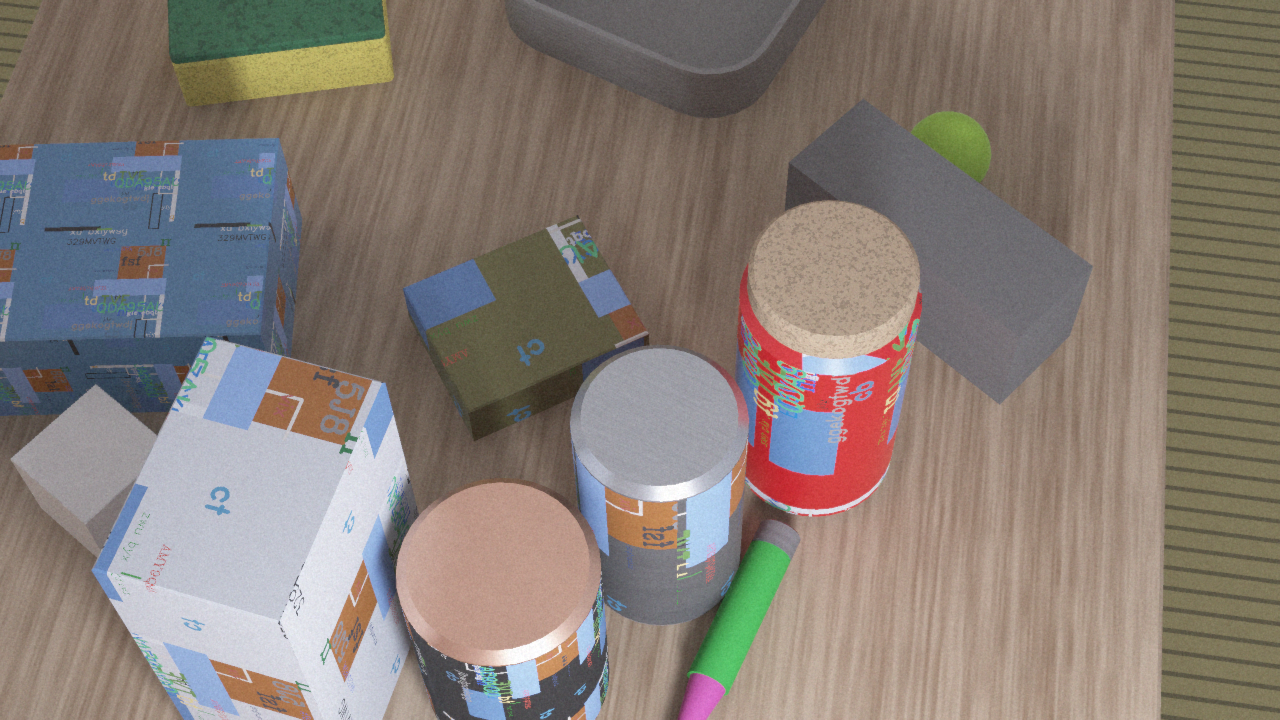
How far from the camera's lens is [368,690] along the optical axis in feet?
2.45

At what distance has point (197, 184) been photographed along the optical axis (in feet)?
2.75

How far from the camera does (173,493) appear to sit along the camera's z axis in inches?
25.40

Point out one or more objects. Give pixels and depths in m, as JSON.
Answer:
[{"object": "jar", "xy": [825, 353], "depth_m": 0.707}, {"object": "marker", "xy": [738, 618], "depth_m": 0.780}]

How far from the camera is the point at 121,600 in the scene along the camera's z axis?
0.65 meters

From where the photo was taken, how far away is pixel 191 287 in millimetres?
811

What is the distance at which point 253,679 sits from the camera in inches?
26.78

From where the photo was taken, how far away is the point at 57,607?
0.81 meters

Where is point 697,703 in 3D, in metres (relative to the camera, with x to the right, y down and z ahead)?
(0.023, 0.136, 0.765)

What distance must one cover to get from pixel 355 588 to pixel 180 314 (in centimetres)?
17.4

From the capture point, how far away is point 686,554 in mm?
738

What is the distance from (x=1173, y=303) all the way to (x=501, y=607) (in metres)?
1.19

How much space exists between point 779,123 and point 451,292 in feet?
0.62

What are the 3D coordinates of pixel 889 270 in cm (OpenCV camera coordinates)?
(9.2, -3.3, 71.4)

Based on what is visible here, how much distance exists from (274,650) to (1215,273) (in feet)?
4.24

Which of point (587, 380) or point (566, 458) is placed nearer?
point (587, 380)

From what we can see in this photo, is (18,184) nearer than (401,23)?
Yes

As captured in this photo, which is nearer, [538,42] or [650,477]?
[650,477]
